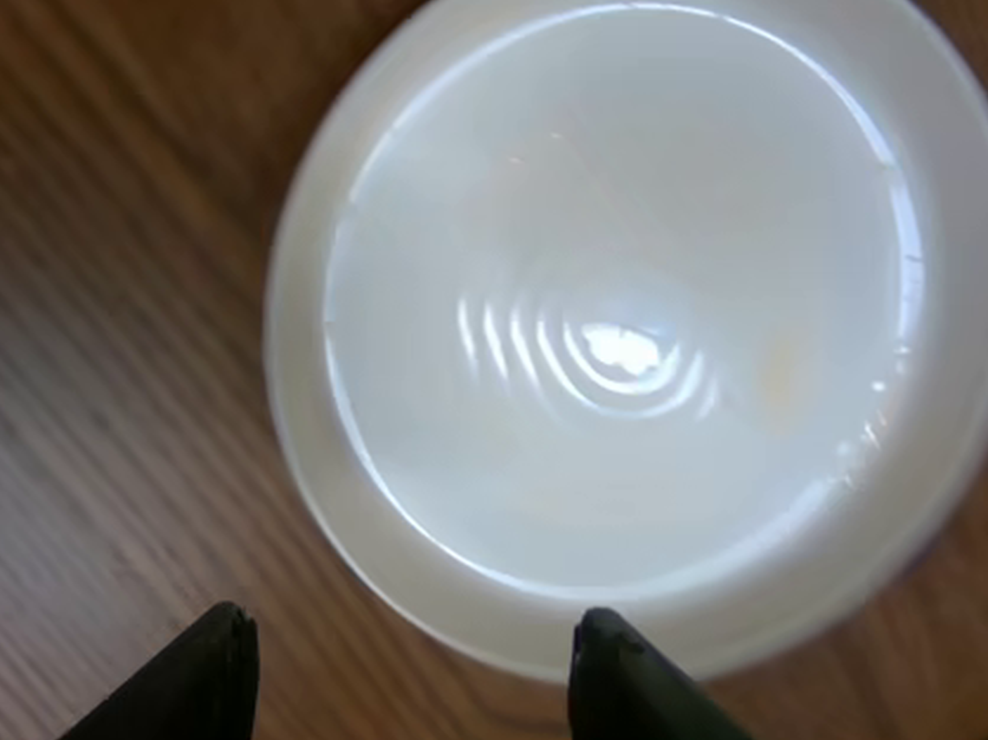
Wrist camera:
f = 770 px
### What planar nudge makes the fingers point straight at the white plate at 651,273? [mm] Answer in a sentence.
Move the gripper 61 mm right and 9 mm up.

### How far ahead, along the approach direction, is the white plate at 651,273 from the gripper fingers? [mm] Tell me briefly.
115 mm ahead.

